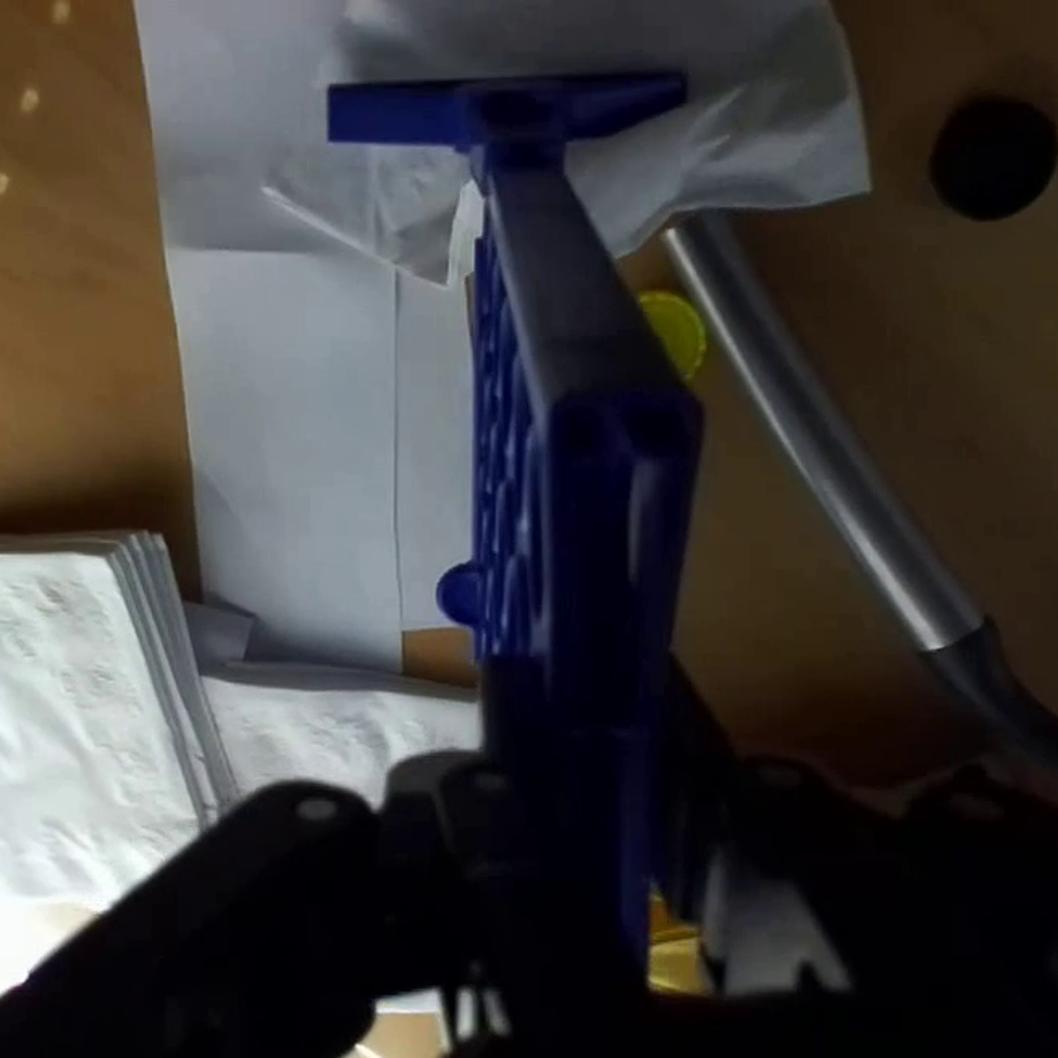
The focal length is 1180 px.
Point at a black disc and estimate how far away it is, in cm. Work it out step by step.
Location: (994, 151)
Opposite edges: (938, 141), (1050, 178)
Apparent size = √((1050 - 938)² + (178 - 141)²) = 118 px
Real size ≈ 3.2 cm
Distance = focal length × real size / apparent size = 1180 × 3.2 / 118 = 32.0 cm
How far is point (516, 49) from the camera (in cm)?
33.1
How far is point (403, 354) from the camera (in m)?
0.388
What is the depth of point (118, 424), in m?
0.416
